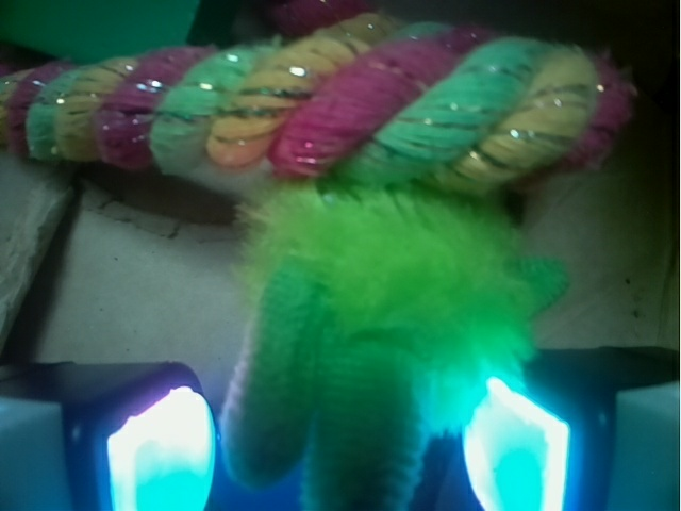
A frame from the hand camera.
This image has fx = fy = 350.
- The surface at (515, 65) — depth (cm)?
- 3.7 centimetres
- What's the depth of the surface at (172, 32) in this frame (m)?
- 0.064 metres
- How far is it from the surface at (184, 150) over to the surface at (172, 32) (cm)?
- 3.4 centimetres
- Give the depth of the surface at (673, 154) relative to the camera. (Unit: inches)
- 3.2 inches
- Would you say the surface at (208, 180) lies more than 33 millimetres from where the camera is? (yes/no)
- yes
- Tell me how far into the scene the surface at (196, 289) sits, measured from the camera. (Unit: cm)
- 8.2 centimetres
